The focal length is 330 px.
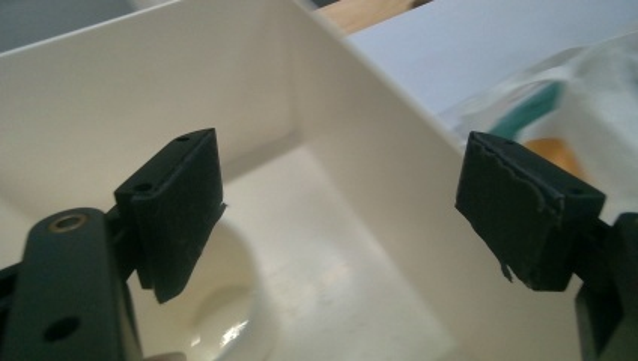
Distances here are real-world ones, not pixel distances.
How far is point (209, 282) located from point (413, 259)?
143mm

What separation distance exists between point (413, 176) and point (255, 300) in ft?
0.437

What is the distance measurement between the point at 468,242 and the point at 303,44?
16.6 cm

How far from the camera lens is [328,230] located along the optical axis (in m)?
0.259

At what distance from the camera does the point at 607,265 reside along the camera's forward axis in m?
0.064

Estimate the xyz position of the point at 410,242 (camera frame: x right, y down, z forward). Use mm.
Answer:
(62, 43, 224)

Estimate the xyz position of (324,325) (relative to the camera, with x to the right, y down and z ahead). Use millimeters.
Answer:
(4, 99, 222)

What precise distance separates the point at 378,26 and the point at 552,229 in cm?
39.3

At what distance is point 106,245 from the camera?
2.43 inches

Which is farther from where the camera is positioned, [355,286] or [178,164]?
[355,286]

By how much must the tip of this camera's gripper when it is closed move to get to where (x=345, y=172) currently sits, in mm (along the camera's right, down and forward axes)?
(16, -2, 154)

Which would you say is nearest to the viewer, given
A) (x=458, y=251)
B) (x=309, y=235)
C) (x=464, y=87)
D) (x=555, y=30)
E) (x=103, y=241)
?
(x=103, y=241)

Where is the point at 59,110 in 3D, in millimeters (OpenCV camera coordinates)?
(-158, -43, 197)

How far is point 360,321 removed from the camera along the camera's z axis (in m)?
0.223

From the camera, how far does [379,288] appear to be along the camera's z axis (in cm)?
23.5

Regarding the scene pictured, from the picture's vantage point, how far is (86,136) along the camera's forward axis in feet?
0.706

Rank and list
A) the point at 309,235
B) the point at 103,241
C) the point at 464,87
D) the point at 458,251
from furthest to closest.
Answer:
the point at 464,87 → the point at 309,235 → the point at 458,251 → the point at 103,241

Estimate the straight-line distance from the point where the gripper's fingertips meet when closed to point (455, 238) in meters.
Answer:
0.111

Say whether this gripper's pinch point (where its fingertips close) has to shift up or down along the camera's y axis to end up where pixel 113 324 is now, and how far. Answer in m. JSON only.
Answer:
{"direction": "down", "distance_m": 0.026}

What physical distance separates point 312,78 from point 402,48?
0.192 m

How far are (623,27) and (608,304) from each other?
19.85 inches

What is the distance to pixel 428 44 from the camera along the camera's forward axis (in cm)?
38.5

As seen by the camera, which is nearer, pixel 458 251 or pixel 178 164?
pixel 178 164

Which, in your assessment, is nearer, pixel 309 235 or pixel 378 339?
pixel 378 339

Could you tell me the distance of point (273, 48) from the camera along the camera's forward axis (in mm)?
242

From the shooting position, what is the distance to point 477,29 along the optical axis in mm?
400

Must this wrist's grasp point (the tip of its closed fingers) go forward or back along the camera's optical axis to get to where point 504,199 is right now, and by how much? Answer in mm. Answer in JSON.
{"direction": "back", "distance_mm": 25}
